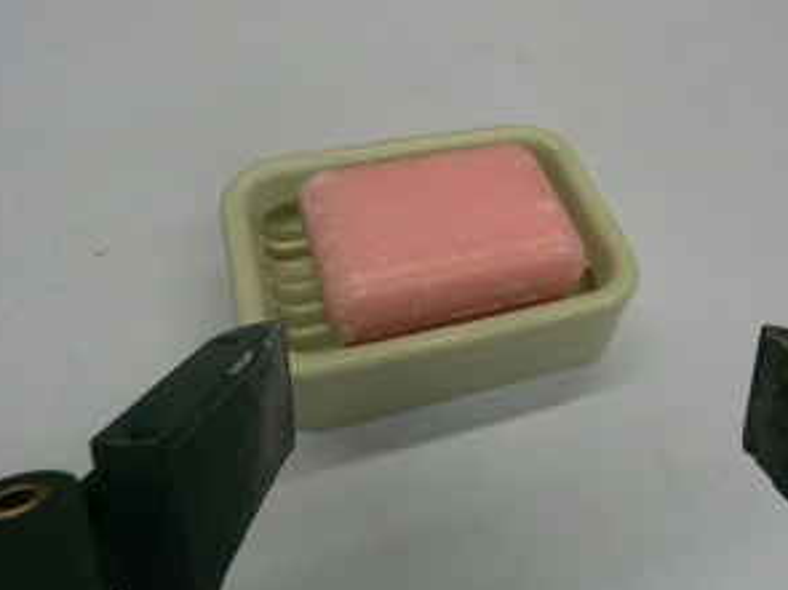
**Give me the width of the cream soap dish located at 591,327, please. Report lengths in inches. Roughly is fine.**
about 5 inches

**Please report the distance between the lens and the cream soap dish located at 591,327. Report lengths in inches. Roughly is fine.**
about 7 inches

